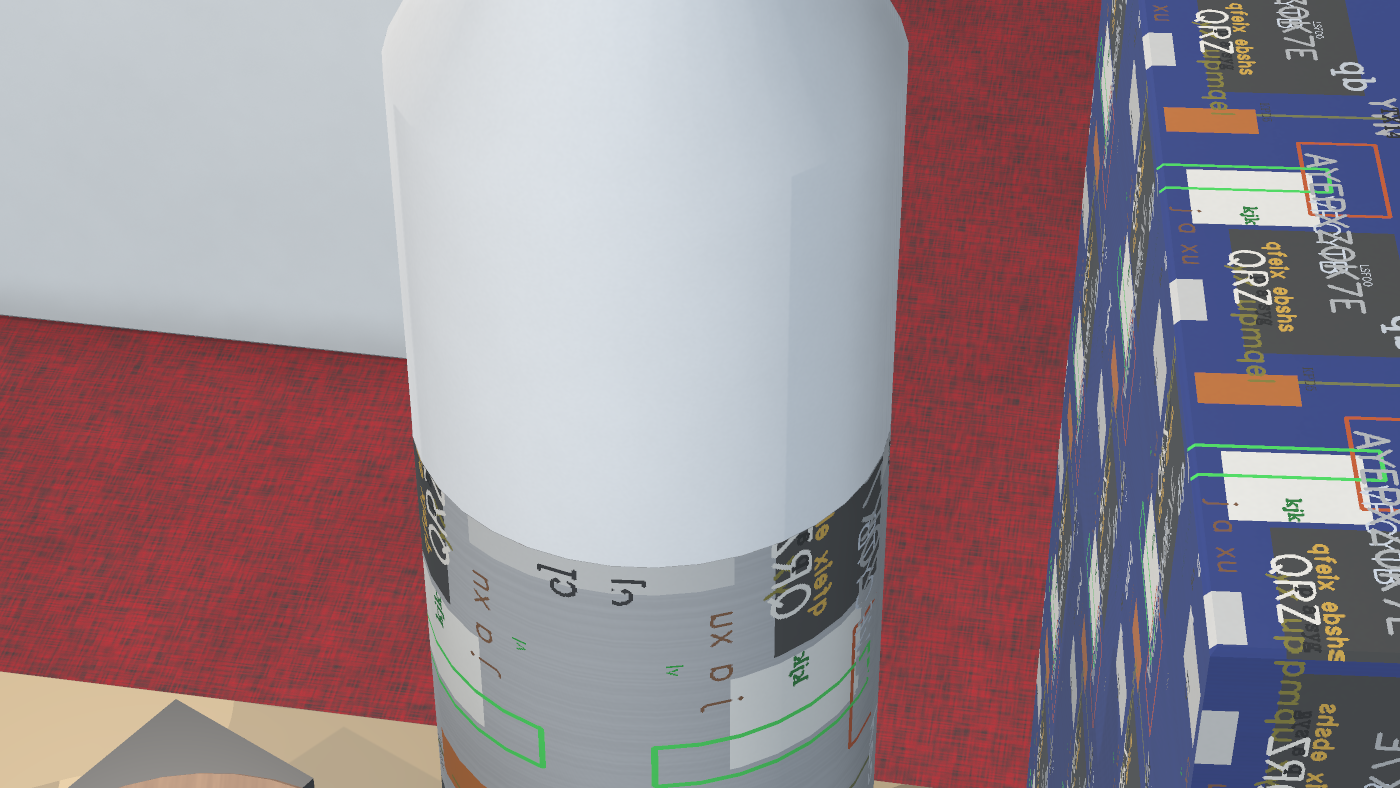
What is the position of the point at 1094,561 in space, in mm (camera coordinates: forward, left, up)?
(469, -62, -26)

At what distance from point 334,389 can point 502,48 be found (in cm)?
132.0

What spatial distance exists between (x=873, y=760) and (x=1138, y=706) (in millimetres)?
202

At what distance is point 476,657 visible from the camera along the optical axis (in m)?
0.55

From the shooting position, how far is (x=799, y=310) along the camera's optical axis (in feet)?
1.60

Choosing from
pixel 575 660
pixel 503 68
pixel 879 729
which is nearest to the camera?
pixel 503 68

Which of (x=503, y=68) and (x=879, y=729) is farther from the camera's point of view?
(x=879, y=729)

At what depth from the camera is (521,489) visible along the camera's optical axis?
0.51 m

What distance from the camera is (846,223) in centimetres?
48.5

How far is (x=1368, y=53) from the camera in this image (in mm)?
416

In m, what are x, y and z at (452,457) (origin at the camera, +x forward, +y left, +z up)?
(0.519, 0.043, -0.011)

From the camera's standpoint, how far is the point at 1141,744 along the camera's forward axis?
39.1 cm

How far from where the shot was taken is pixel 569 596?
52.0 centimetres

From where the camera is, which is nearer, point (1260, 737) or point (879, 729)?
point (1260, 737)

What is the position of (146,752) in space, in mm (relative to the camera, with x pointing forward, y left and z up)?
(637, 118, -77)

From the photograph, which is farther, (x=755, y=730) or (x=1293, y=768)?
(x=755, y=730)

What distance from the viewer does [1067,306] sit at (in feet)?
6.01

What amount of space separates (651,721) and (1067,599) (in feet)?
0.26

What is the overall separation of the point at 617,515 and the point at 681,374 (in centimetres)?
3.3

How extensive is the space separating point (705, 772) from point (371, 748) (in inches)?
6.57

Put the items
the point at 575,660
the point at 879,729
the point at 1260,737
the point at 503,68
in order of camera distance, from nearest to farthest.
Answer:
1. the point at 1260,737
2. the point at 503,68
3. the point at 575,660
4. the point at 879,729

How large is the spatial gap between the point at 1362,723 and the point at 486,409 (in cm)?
20.7

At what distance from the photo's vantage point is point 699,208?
0.47 metres
